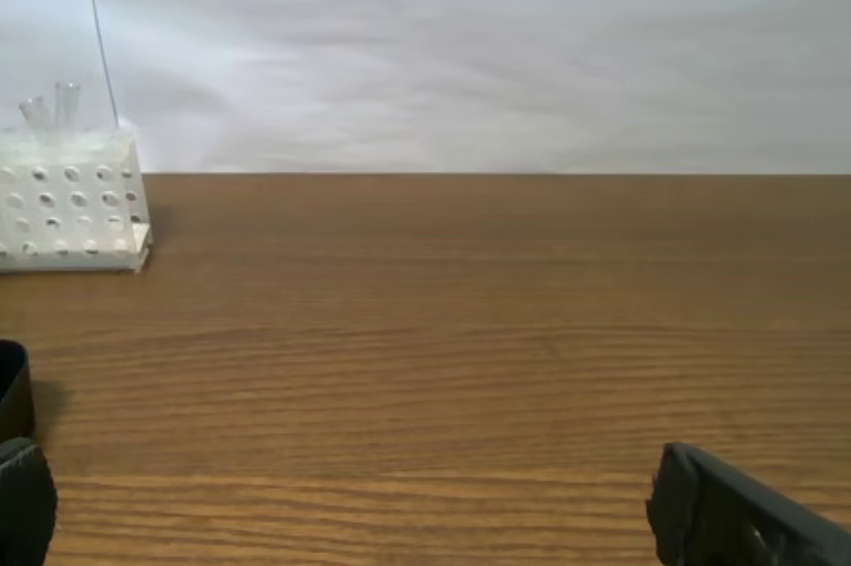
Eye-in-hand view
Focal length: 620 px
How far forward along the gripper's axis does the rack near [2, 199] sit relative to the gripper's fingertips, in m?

0.334 m

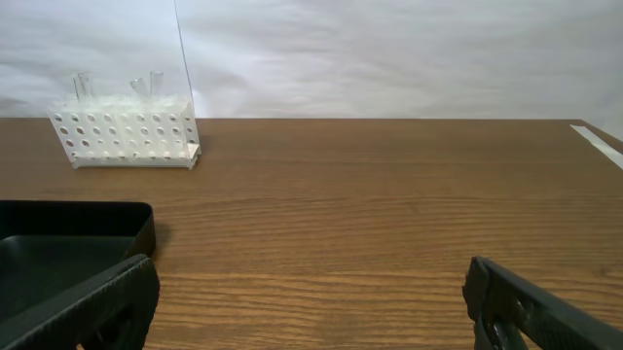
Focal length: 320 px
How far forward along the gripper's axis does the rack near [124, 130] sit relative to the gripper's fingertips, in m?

0.333 m

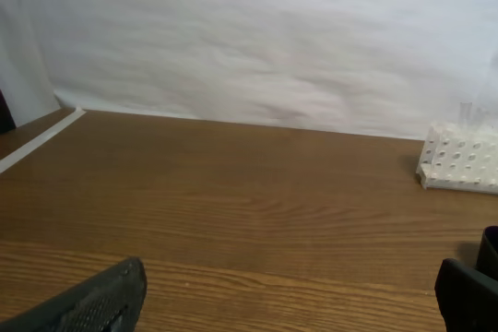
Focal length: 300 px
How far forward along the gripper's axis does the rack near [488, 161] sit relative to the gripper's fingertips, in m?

0.333 m

